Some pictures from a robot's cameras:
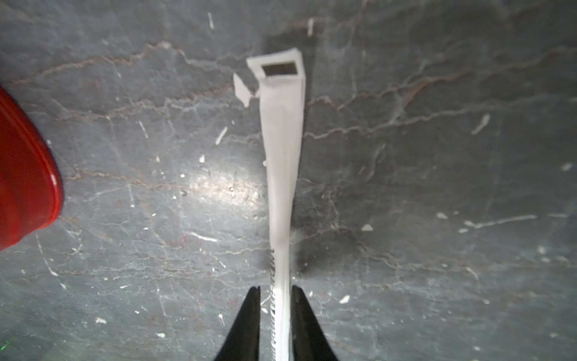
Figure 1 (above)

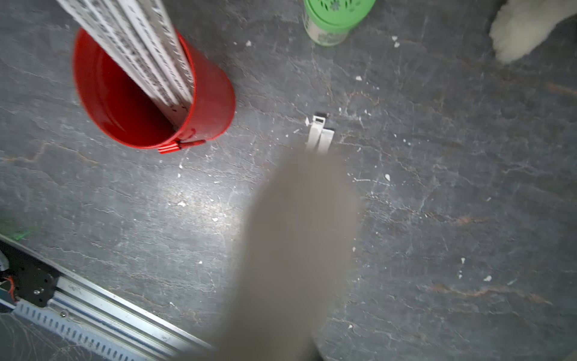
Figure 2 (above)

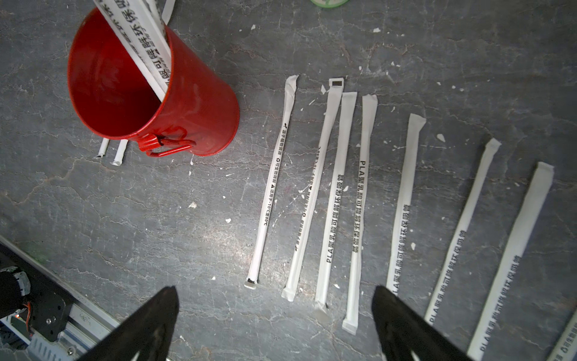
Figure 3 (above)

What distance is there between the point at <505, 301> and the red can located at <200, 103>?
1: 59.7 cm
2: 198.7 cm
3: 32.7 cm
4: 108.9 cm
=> 3
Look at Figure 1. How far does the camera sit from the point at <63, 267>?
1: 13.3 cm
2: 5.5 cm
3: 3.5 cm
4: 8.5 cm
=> 1
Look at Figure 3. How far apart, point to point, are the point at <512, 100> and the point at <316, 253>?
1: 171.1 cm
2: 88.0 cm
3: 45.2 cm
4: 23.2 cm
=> 4
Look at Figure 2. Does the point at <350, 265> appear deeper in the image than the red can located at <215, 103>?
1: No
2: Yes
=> 2
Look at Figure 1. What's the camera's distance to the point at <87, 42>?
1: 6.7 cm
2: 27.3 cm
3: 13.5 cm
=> 1
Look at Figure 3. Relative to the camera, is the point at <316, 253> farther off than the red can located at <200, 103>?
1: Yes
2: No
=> 1
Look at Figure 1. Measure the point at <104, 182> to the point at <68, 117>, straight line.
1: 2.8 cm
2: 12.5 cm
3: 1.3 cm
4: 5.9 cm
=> 1
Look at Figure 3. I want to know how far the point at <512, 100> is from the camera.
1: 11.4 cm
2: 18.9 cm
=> 2
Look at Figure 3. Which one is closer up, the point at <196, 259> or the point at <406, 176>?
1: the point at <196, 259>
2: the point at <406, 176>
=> 2
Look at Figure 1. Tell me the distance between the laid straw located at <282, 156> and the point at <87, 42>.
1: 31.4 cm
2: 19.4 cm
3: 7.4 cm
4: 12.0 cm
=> 3
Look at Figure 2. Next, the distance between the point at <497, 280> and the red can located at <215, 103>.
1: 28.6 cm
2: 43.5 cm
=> 2
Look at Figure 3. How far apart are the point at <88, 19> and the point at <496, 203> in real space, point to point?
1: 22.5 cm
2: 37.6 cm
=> 2
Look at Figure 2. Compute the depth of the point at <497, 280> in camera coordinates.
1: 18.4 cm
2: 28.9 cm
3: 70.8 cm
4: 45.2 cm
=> 2
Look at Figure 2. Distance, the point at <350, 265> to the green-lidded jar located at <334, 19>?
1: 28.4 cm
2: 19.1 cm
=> 1
